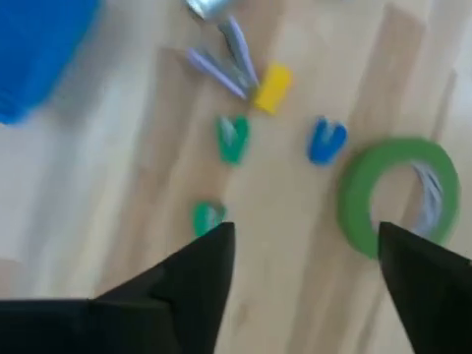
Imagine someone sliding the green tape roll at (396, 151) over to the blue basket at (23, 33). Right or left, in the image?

left

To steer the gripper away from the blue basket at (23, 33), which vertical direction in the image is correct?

down

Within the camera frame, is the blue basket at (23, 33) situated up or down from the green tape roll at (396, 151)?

up

